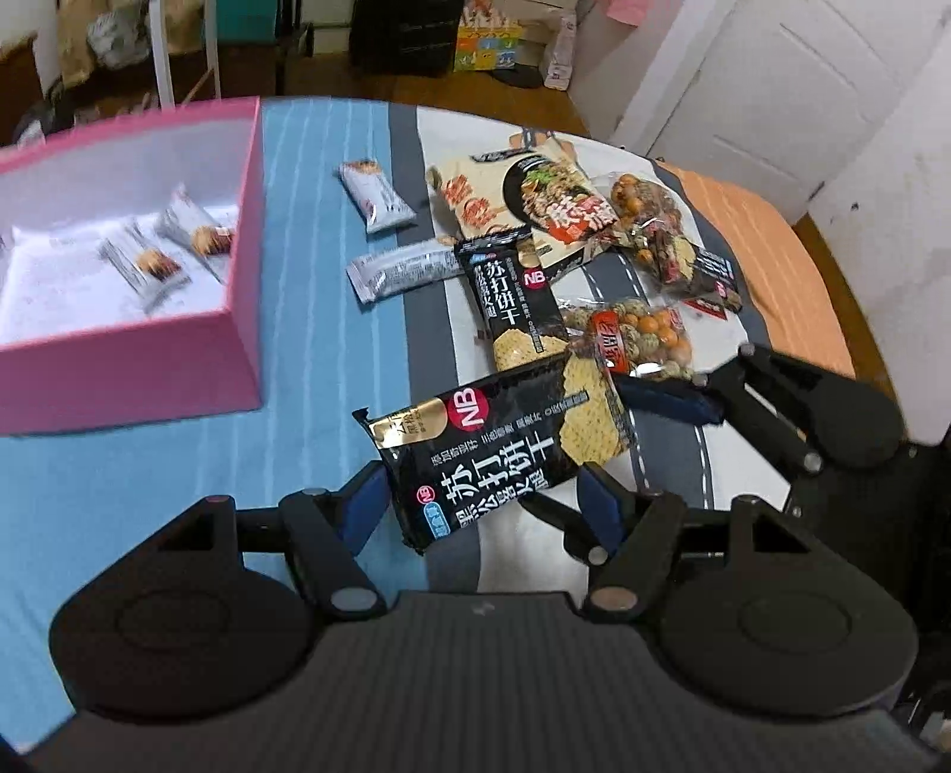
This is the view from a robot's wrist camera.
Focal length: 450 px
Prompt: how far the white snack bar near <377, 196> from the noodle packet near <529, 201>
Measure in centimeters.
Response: 12.8 cm

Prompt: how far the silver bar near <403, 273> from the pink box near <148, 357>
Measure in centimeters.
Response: 18.9 cm

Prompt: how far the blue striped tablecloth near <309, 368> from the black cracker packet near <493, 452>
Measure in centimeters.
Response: 17.0 cm

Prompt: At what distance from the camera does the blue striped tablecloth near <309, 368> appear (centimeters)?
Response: 28.7 cm

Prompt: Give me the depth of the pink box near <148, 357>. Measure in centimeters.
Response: 17.8 cm

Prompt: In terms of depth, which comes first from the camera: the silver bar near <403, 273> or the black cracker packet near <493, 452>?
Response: the black cracker packet

